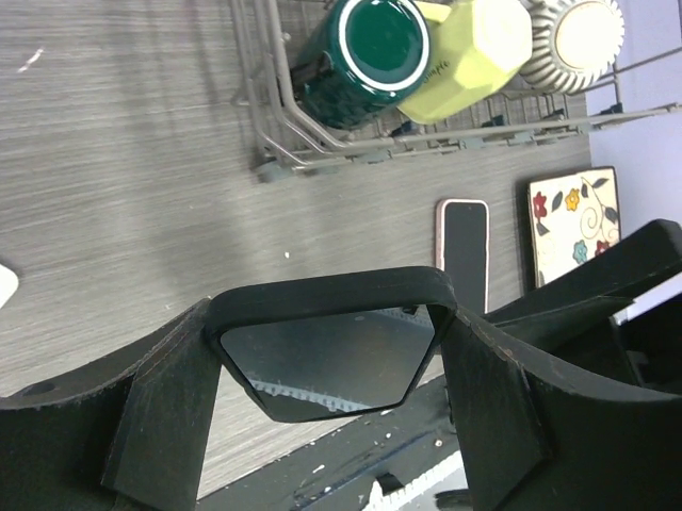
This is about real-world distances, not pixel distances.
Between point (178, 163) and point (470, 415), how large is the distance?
31.0 cm

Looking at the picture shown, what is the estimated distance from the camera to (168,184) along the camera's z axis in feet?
1.116

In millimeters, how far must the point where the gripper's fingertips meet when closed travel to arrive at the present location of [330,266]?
270

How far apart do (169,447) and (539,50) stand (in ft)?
1.563

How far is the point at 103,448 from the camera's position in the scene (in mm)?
68

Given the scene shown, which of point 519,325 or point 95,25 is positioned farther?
point 95,25

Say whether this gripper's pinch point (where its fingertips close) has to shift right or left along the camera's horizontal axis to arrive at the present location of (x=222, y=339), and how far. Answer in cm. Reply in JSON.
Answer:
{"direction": "left", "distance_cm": 3.3}

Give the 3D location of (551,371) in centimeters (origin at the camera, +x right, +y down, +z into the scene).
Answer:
(4.2, 2.3, 8.3)

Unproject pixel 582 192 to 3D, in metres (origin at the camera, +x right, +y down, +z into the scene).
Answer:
(0.348, -0.095, 0.601)

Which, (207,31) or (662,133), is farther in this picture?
(662,133)

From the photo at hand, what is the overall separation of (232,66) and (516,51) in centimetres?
23.2

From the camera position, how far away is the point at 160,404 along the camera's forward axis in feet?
0.294

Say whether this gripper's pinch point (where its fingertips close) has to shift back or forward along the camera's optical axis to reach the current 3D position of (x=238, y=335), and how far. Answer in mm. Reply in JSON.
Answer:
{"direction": "back", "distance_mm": 24}

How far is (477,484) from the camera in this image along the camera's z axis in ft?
0.348

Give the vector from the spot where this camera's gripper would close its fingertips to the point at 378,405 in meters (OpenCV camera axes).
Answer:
(0.021, 0.053, 0.053)

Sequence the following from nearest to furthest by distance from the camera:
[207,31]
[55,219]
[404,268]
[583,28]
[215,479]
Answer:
[404,268], [55,219], [207,31], [215,479], [583,28]

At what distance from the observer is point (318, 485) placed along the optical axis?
425 mm

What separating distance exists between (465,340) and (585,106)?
2.153 ft

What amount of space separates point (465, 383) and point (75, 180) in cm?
31.5

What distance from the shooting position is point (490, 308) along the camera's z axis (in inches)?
21.21

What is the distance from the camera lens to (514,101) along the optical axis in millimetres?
534

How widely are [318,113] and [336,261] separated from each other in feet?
0.475

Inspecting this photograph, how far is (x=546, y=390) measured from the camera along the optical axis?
0.238 ft

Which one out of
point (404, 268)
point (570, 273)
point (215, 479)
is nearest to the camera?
point (404, 268)

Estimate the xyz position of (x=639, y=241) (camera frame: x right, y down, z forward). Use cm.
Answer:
(12.6, -0.7, 17.5)

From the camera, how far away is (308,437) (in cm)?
41.6

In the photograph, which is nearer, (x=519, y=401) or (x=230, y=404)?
(x=519, y=401)
